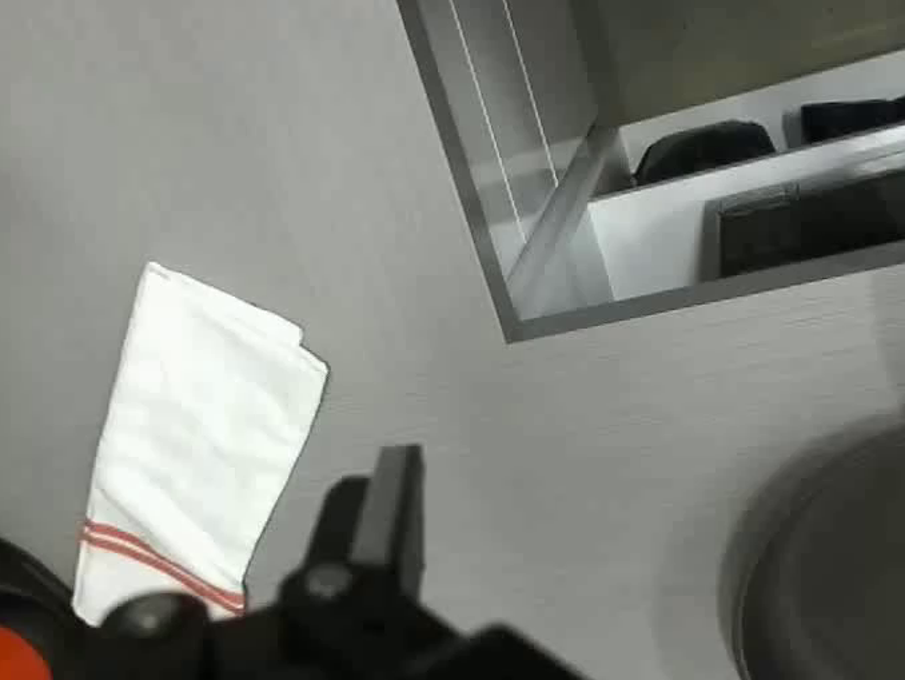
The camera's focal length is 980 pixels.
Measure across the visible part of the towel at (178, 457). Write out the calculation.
Actual size ≈ 16.0 cm
Edges: (101, 437), (284, 485)
Size in the image = √((284 − 101)² + (485 − 437)²) = 189 px
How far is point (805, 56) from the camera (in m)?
1.378
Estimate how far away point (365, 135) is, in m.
0.644
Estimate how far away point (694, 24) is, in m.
1.403
